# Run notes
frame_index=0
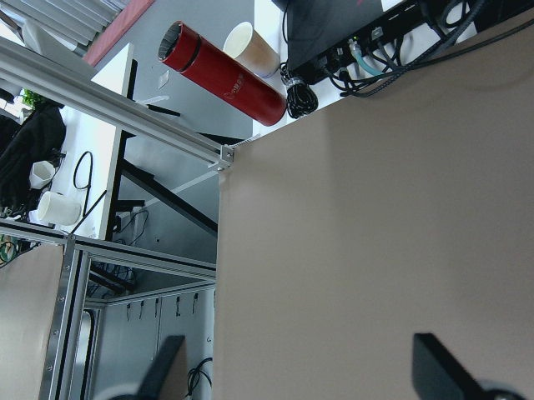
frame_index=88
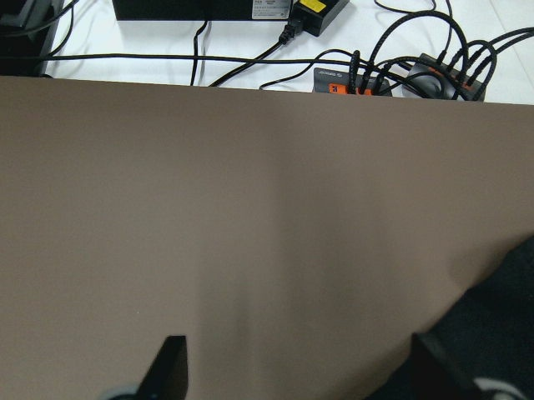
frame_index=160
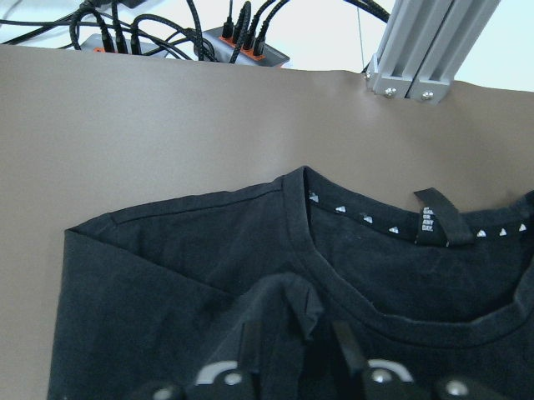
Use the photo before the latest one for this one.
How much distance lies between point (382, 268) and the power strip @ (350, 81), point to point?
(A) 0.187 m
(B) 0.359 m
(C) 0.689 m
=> A
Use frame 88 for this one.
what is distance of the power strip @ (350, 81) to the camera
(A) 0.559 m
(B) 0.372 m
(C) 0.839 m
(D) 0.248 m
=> B
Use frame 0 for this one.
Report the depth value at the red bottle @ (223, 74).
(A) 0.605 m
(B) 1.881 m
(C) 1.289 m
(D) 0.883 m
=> A
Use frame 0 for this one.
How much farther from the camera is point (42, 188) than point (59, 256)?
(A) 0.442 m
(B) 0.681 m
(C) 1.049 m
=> B
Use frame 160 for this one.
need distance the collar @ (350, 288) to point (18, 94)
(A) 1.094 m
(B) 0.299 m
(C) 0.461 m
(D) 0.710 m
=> B
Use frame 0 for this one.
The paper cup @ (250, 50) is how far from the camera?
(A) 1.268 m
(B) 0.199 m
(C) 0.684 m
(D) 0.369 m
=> C
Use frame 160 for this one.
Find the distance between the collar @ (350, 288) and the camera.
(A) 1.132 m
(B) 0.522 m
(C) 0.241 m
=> C
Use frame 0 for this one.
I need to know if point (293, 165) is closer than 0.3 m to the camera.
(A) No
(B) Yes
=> A
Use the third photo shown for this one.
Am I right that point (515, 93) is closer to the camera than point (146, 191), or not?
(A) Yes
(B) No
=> B
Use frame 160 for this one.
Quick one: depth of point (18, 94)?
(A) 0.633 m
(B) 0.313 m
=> B
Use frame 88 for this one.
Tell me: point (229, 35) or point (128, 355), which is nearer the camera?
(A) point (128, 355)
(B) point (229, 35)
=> A
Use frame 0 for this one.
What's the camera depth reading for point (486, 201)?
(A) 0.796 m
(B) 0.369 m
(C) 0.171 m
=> B
